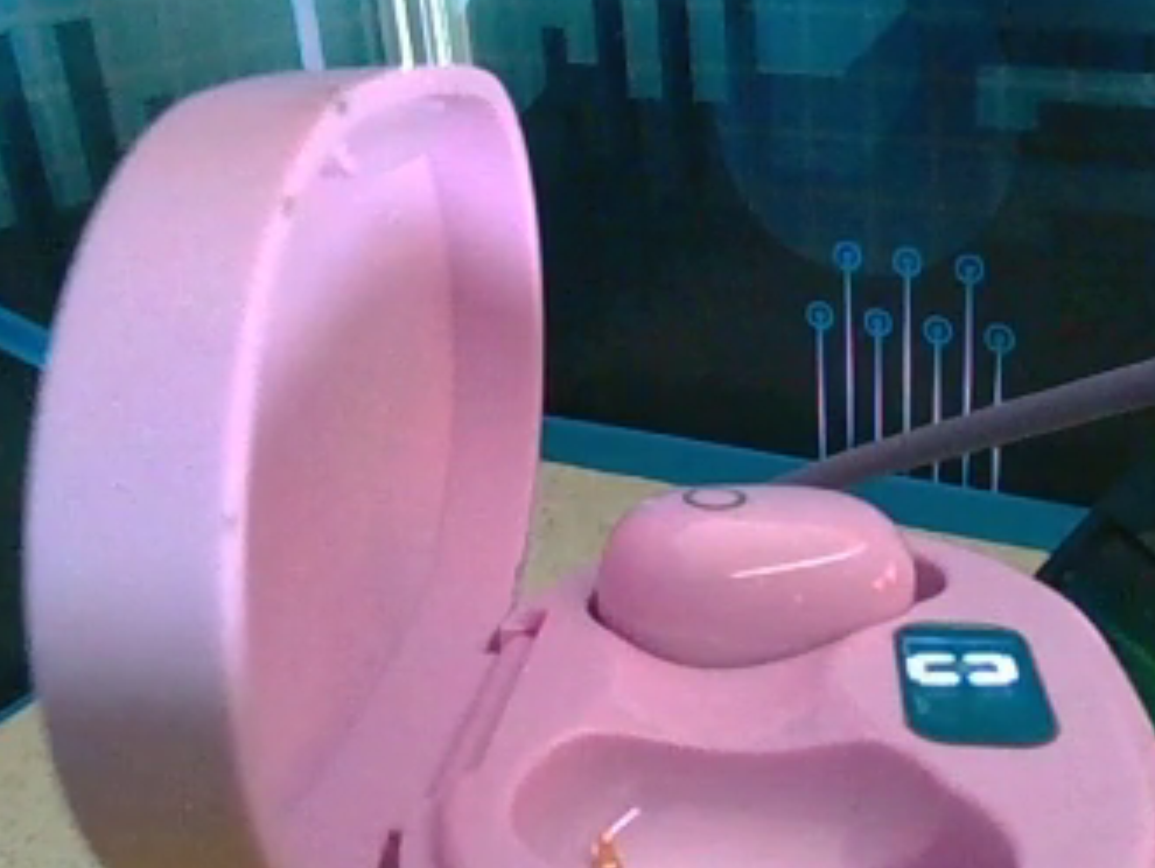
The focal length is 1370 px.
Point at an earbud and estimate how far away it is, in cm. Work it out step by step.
Position in the image: (768, 575)
Endpoints: (596, 577), (915, 577)
Span in pixels = 915 - 596 = 319 px
Physical span ≈ 1.9 cm
Distance = focal length · physical span / span in pixels = 1370 · 1.9 / 319 = 8.2 cm
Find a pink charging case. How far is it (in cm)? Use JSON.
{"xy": [775, 831], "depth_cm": 6.7}
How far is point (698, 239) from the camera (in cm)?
82.7
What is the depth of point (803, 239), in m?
0.796
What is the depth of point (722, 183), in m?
0.805
